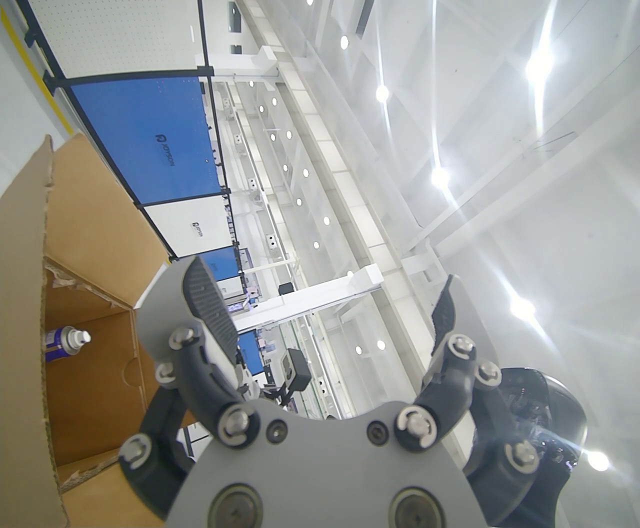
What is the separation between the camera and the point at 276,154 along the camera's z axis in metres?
8.112

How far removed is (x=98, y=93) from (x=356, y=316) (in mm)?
6114

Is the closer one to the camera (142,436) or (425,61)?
(142,436)

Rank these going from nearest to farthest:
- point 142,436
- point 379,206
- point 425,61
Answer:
point 142,436 → point 425,61 → point 379,206

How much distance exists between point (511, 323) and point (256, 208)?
6649mm

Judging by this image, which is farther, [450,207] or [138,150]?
[450,207]

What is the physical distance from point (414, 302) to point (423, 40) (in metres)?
4.782

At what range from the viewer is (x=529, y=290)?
3460 millimetres

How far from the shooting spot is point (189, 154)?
2.363m

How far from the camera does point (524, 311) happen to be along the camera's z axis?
3.580 metres

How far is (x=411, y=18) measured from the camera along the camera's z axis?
369.4cm

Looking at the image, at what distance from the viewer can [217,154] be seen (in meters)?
2.556

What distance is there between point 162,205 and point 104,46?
166.0 cm

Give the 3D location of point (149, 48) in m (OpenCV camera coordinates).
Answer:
(-1.224, -1.488, 1.509)

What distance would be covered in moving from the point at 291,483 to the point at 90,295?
1.432ft

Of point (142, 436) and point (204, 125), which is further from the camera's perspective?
point (204, 125)

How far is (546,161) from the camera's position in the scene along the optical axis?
9.531 ft

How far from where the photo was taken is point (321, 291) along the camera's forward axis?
19.288 ft

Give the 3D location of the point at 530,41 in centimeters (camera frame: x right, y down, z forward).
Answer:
(249.4, -272.5, 254.4)

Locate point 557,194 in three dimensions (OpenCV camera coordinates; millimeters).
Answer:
(2965, -892, 2877)

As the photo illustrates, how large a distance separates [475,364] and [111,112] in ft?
8.937

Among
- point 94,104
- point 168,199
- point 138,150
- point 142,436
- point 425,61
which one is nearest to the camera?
point 142,436

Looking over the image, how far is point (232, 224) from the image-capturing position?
3590mm
